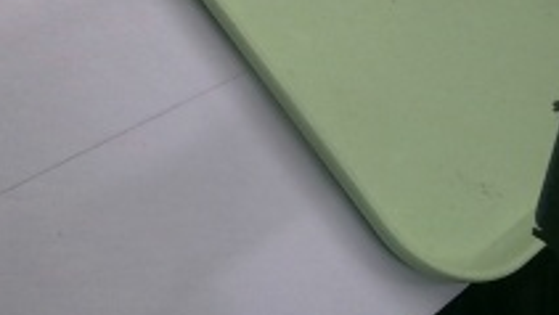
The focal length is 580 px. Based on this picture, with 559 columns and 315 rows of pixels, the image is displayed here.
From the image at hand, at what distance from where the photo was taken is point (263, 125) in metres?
0.21

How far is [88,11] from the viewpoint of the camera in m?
0.21

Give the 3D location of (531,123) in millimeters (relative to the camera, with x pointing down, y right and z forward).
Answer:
(-14, 100, 243)

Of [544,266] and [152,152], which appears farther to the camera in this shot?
[544,266]

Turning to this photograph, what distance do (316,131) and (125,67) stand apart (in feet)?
0.23

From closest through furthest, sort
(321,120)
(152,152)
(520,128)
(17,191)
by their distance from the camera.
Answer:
(17,191) < (152,152) < (321,120) < (520,128)

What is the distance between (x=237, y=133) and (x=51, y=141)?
0.06 metres

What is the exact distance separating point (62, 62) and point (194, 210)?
70 mm

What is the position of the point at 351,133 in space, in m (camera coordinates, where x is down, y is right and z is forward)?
(-0.009, 0.025, 0.214)

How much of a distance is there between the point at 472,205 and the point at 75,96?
0.15 meters

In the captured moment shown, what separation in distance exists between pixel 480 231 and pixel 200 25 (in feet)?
0.42

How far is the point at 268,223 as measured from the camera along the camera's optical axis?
0.632 ft

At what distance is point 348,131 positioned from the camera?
0.21 metres

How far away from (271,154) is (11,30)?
101mm

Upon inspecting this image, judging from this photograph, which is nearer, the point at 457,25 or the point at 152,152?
the point at 152,152

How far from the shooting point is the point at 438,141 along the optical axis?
0.23 m

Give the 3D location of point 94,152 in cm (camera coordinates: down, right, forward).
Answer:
(-0.2, -6.1, 18.4)

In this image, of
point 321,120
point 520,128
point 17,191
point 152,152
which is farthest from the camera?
point 520,128

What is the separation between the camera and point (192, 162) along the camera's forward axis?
19.3 cm

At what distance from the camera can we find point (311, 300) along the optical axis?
0.19 m

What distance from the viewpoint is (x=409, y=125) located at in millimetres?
224

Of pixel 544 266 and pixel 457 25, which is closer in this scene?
pixel 544 266

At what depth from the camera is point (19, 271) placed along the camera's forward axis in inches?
6.33
